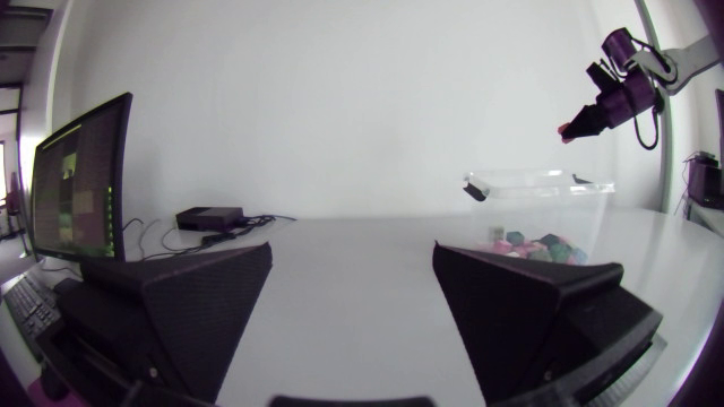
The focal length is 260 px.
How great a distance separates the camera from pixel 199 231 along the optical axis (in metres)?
0.755

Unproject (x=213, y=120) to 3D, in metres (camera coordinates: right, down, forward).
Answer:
(-0.519, -0.240, 0.844)

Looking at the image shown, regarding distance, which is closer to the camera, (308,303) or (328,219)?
(308,303)

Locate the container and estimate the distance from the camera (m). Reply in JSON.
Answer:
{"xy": [532, 180], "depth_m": 0.454}

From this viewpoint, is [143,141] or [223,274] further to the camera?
[143,141]

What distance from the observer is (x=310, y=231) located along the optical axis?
0.736 metres

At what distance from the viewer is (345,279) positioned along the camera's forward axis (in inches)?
17.95

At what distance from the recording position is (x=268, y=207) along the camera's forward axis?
0.869 meters

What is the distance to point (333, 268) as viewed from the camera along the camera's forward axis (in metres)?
0.501

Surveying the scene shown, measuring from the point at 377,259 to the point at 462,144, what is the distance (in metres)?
0.456

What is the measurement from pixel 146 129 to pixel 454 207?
1346 millimetres

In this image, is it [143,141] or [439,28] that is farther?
[143,141]

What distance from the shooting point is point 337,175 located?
81.3cm

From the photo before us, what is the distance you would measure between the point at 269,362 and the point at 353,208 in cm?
60.2

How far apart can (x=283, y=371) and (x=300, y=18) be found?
934 mm

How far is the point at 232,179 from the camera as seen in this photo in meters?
0.872

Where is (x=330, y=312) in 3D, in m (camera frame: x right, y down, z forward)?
(-0.031, 0.196, 0.357)

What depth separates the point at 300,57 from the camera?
758mm
